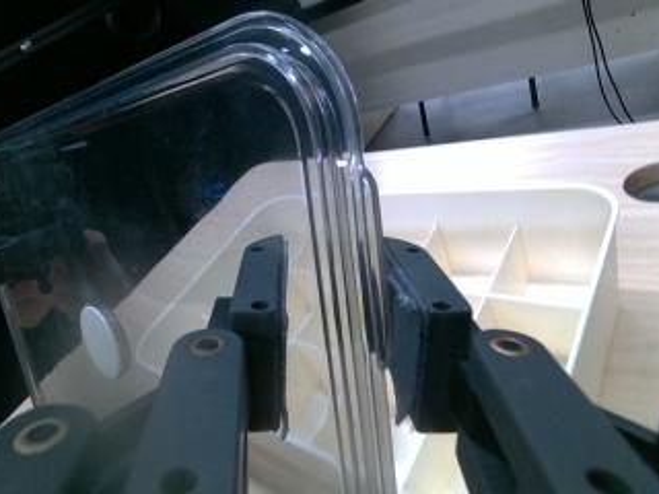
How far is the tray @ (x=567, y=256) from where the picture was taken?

about 30.0 cm

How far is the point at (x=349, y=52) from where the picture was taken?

about 160.1 cm

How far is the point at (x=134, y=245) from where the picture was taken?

about 21.0 cm

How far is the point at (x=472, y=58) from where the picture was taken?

about 143.6 cm

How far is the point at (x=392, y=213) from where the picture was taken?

about 35.6 cm

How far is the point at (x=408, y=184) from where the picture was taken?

about 49.5 cm

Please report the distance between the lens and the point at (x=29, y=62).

about 114.9 cm

